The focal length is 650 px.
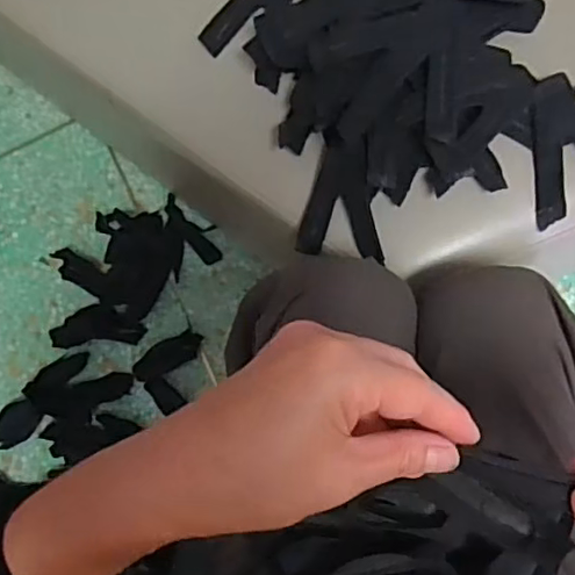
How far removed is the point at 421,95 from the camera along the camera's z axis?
1.769 feet

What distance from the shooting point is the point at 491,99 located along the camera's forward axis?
55.0cm

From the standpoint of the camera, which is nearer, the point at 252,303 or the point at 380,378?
the point at 380,378

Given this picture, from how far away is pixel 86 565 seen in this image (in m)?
0.23

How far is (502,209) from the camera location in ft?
1.84

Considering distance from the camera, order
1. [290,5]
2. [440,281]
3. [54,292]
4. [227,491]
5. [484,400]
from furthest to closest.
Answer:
[54,292] > [290,5] > [440,281] > [484,400] > [227,491]

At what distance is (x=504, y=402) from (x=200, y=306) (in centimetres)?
57.2

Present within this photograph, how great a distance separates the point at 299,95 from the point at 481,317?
0.821ft

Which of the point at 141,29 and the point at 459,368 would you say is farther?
the point at 141,29

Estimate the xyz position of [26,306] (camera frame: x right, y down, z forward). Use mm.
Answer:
(-372, 33, 962)

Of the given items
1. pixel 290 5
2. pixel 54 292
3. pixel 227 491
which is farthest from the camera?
pixel 54 292

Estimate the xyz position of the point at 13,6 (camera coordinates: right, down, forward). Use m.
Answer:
(-0.253, -0.254, 0.670)

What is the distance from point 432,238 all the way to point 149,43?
1.010 feet

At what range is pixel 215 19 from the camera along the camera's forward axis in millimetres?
624

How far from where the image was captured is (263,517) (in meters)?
0.22

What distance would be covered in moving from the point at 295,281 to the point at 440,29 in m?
0.23

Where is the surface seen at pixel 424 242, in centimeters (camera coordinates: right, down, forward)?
(11.8, -3.5, 56.5)

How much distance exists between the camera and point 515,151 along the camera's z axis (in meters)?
0.56

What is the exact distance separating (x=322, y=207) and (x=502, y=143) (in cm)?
15.8

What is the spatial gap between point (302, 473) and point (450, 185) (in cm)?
37.7

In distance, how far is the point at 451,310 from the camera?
476 mm

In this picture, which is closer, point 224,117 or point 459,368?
point 459,368

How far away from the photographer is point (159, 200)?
0.97 metres
